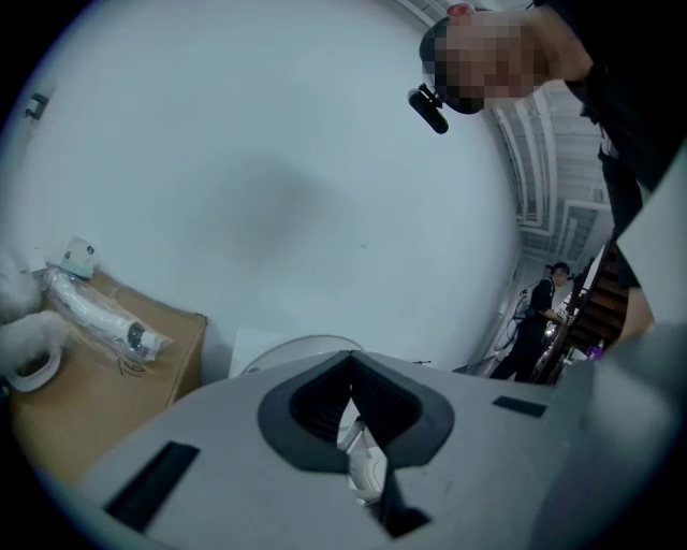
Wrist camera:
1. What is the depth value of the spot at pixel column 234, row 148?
310 mm
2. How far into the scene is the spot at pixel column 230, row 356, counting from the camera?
428 mm
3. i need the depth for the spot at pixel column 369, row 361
93 mm
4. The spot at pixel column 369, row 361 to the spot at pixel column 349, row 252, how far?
464 mm
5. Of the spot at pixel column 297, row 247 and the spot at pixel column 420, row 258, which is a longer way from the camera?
the spot at pixel column 420, row 258
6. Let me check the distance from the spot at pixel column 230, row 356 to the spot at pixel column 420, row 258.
847 mm
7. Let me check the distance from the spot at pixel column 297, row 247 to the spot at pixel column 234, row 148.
327 mm
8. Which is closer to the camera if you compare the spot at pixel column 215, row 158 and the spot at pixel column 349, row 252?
the spot at pixel column 215, row 158
